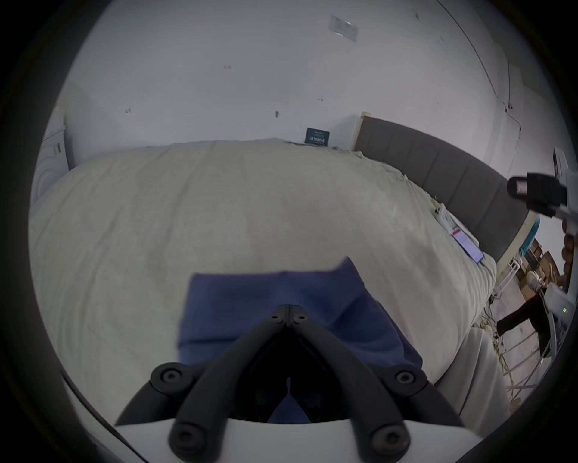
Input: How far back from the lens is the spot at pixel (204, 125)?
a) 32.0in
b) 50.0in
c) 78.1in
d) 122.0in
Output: a)
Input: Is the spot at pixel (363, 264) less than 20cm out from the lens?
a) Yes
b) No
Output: b)
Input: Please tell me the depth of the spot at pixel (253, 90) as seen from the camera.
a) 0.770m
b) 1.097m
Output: a)
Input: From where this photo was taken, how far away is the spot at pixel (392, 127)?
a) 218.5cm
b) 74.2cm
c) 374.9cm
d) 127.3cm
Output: b)
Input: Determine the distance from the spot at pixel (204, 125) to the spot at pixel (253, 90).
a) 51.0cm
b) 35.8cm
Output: b)
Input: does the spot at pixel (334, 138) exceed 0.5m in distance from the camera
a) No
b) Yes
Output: b)
